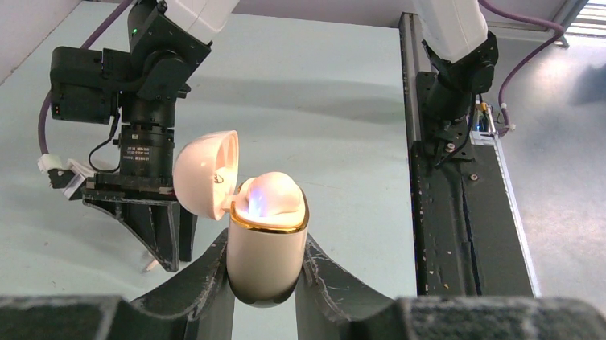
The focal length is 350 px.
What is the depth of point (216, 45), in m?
0.679
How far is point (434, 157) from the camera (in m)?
0.502
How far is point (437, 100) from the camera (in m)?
0.517
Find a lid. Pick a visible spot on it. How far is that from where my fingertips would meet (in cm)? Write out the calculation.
Where the fingertips would meet: at (267, 237), depth ≈ 14.9 cm
Lid: at (205, 164), depth ≈ 9.0 cm
Forward = object depth − fingertip depth = 9.0 − 14.9 = -5.9 cm
Right of the fingertips ≈ -1.5 cm
Down from the fingertips ≈ -2.7 cm
Total distance = √(forward² + right² + down²) = √((-5.9)² + (-1.5)² + (-2.7)²) = 6.7 cm
